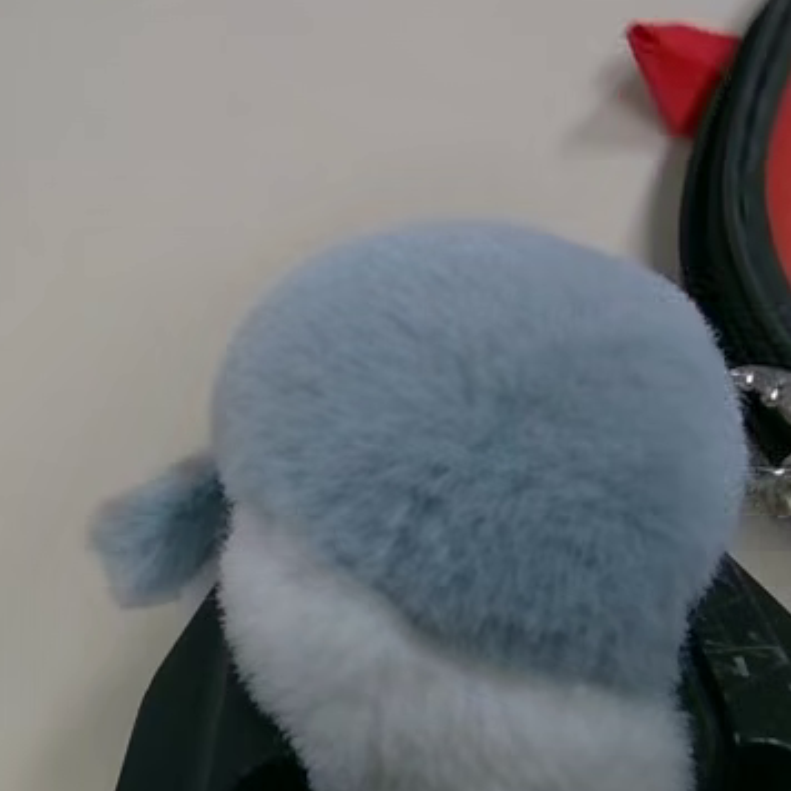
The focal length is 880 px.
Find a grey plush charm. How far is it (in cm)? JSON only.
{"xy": [481, 452], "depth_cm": 6.6}
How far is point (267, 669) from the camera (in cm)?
6.5
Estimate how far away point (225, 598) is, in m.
0.069
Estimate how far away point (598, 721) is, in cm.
6.3
